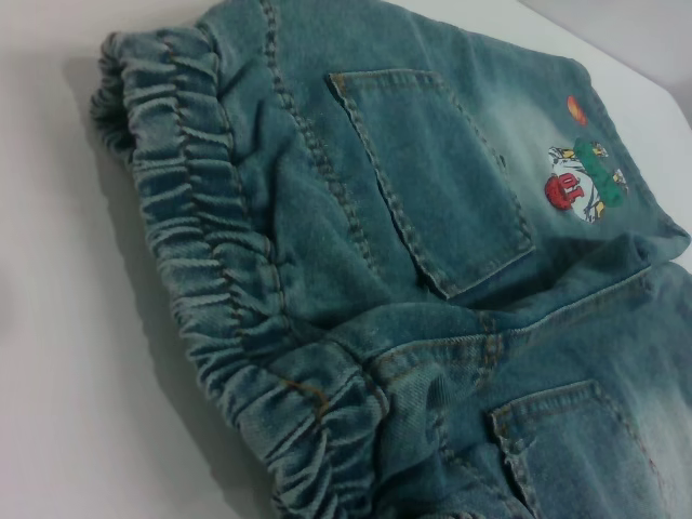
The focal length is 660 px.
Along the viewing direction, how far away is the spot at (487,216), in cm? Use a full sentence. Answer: From the lens, the spot at (487,216) is about 40.0cm away.
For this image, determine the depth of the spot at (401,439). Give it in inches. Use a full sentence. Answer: The spot at (401,439) is at a depth of 8.8in.
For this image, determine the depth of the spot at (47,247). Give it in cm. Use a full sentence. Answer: The distance between the lens and the spot at (47,247) is 19.8cm.
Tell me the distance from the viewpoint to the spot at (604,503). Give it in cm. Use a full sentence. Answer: The range from the camera to the spot at (604,503) is 33.1cm.
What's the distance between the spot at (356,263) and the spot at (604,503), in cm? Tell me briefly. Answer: Straight-line distance, the spot at (356,263) to the spot at (604,503): 18.6cm.
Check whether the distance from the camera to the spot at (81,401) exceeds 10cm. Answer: yep
